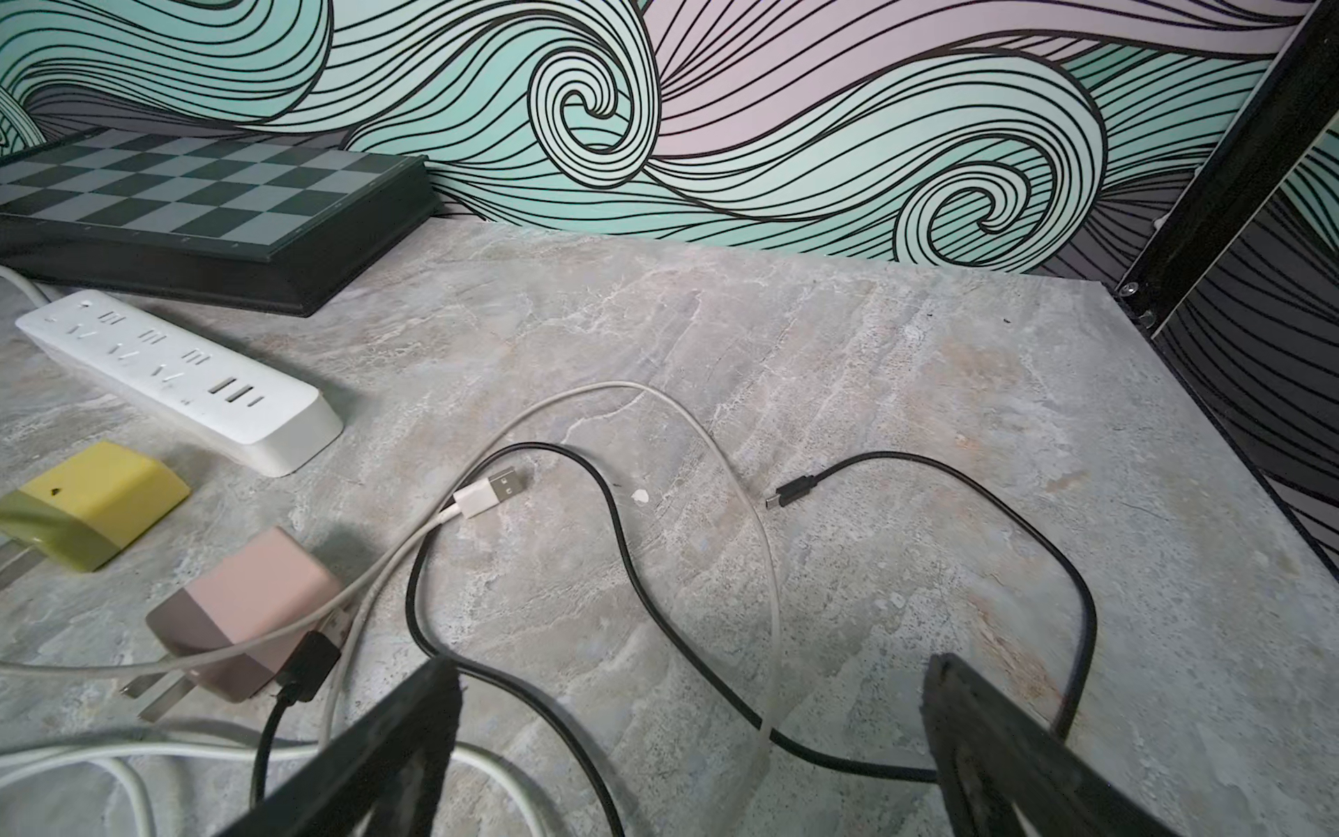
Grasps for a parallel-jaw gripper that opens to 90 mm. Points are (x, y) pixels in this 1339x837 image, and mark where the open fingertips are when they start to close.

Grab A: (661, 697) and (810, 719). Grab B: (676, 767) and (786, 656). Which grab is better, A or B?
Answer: B

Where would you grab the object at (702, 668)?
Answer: [[690, 714], [739, 657]]

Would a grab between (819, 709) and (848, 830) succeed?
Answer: Yes

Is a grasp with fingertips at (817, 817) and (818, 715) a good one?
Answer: Yes

